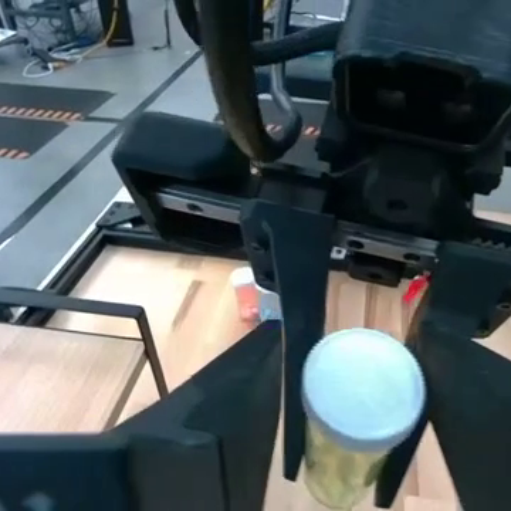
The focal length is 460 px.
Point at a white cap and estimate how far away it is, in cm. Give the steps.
Position in the image: (365, 389)
Edge pixels: (303, 389), (425, 389)
Apparent size = 425 - 303 = 122 px
Physical size ≈ 2.6 cm
Depth = focal length × physical size / apparent size = 460 × 2.6 / 122 = 9.8 cm
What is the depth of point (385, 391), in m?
0.097
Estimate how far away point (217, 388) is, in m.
0.071
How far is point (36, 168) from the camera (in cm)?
239.1
